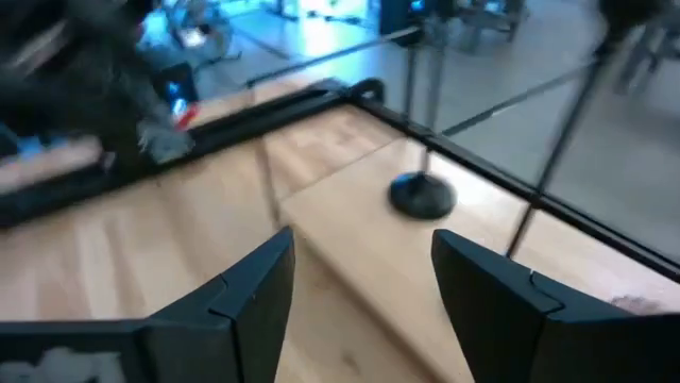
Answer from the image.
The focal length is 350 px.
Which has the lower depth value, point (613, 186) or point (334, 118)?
point (334, 118)
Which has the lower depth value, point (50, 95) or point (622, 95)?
point (50, 95)
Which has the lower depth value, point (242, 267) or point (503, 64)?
point (242, 267)
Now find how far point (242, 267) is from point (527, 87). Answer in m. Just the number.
2.95
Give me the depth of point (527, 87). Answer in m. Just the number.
2.54
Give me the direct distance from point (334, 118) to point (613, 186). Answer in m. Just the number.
1.76
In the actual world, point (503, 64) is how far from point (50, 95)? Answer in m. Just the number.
3.27
